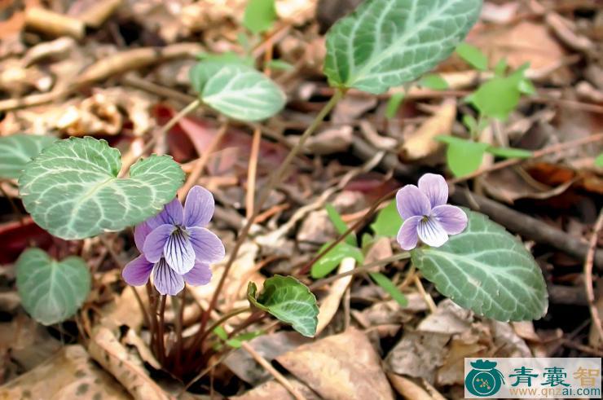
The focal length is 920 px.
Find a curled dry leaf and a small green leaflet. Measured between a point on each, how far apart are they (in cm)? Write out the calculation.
Curled dry leaf: pixel (429, 133), depth ≈ 29.3 cm
Small green leaflet: pixel (94, 189), depth ≈ 18.6 cm
Difference across the image ≈ 8.4 cm
Depth difference = 29.3 - 18.6 = 10.7 cm
Straight-line distance = √(difference across the image² + depth difference²) = √(8.4² + 10.7²) = 13.6 cm
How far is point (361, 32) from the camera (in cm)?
22.6
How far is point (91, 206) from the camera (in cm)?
18.0
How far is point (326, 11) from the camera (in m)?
0.344
